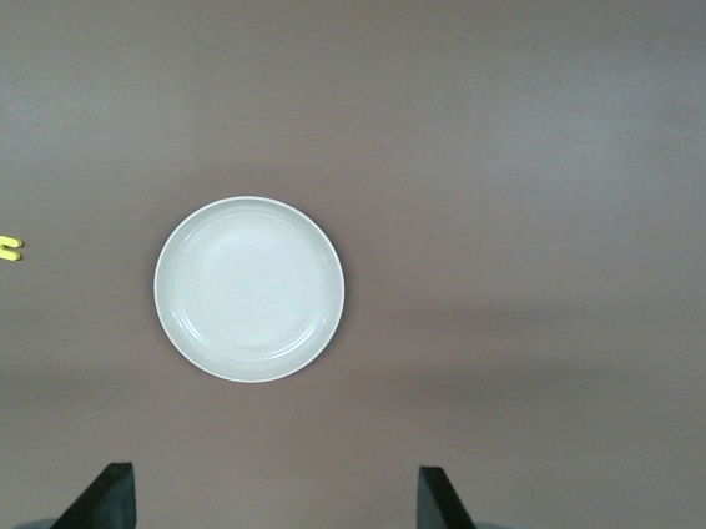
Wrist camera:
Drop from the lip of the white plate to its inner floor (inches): 0.7 in
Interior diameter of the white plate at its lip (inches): 7.4 in
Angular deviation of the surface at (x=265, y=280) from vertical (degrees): 89 degrees
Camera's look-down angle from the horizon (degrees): 80 degrees
